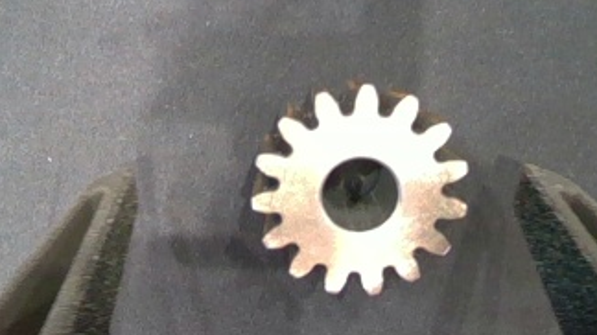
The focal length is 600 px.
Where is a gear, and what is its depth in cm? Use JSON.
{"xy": [367, 137], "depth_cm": 11.9}
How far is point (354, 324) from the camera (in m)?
0.150
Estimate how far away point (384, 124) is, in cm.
11.9
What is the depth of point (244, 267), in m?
0.147
